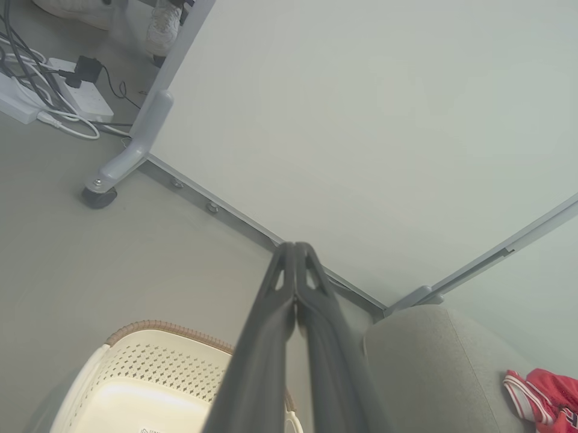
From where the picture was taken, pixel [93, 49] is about 40.2 inches away.
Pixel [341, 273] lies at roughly 37.3 inches from the camera.
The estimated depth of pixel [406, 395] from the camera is 22.0 inches.
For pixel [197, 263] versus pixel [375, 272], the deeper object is pixel [375, 272].
